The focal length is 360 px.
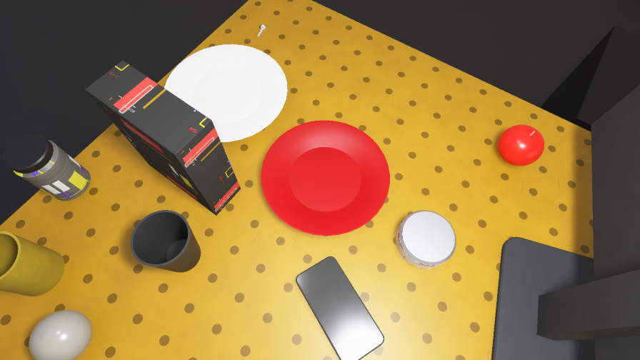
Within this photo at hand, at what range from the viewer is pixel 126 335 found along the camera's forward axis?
0.502 m

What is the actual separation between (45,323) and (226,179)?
11.14 inches

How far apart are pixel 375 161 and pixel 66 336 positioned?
0.490 m

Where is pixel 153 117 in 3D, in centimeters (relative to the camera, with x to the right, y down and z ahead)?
(-19.3, -7.3, 42.3)

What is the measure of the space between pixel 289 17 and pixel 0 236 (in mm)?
627

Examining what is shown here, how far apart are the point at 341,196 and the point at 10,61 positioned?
2.241 m

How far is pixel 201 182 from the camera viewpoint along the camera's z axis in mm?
484

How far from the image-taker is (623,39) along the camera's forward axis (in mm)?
1398

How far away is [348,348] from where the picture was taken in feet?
1.617

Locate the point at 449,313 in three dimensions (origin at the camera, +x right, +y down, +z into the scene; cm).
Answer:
(18.7, 19.2, 52.3)

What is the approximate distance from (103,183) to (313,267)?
373 mm

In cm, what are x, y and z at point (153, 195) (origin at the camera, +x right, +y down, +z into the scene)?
(-27.2, 2.5, 59.3)

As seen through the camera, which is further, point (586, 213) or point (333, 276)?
point (586, 213)

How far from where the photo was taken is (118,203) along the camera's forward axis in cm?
58.5

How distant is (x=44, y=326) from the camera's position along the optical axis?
0.445 meters

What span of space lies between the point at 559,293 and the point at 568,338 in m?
0.055

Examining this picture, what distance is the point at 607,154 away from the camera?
508mm

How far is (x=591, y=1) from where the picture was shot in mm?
2232

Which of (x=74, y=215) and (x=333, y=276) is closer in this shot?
(x=333, y=276)

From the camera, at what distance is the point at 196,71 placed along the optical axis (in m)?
0.695
